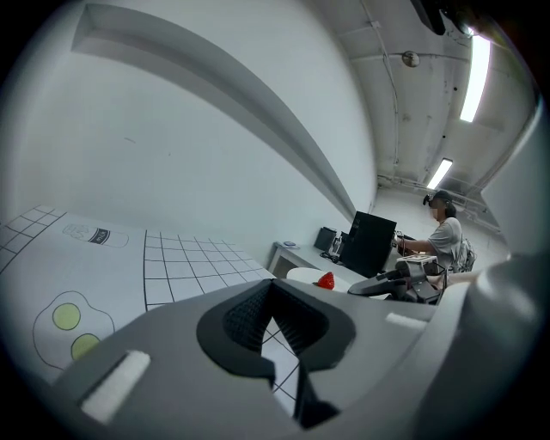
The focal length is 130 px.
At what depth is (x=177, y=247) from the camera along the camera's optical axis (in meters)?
0.355

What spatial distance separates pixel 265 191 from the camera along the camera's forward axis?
2.448ft

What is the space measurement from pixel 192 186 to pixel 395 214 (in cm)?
476.7

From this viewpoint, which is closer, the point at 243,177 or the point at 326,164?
the point at 243,177

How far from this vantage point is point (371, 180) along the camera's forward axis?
237.2 cm

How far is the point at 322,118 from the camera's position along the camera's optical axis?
0.696 meters

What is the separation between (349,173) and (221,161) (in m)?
1.268

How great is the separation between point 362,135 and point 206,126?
187.4cm

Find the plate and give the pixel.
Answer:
(302, 276)

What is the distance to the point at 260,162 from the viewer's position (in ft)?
2.186

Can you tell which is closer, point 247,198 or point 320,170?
point 247,198

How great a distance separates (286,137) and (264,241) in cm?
68.4

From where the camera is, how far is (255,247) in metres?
0.818

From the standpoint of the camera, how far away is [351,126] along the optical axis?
41.29 inches

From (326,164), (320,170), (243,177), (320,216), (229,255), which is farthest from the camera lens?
(320,216)

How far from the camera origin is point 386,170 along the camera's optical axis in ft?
8.888

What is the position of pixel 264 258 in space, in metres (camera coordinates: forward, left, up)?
(0.907, 0.079, -0.283)

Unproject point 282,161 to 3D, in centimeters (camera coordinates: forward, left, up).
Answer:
(76.4, -4.4, 36.0)
